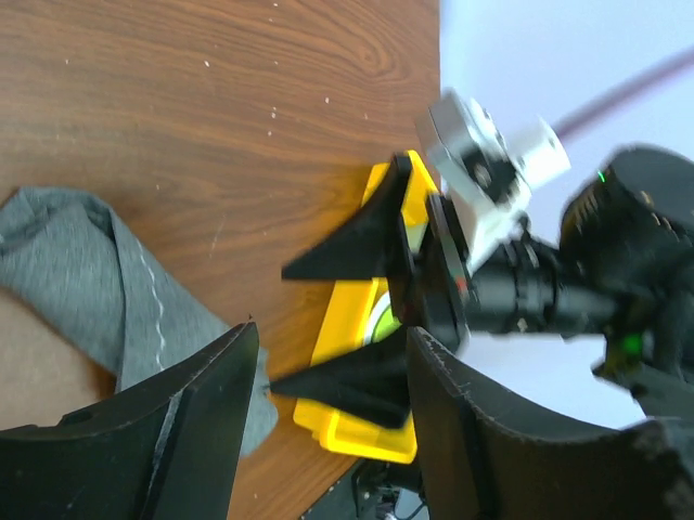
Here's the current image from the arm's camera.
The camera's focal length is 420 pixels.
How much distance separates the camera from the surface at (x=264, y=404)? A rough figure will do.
The surface at (x=264, y=404) sits about 37 cm away.

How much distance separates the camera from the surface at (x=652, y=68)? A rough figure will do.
The surface at (x=652, y=68) sits about 63 cm away.

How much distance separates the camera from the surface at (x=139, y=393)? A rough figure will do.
The surface at (x=139, y=393) sits about 9 cm away.

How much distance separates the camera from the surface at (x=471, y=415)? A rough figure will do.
The surface at (x=471, y=415) sits about 7 cm away.

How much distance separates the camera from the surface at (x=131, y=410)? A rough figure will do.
The surface at (x=131, y=410) sits about 8 cm away.

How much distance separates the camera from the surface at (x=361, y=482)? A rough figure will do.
The surface at (x=361, y=482) sits about 58 cm away.

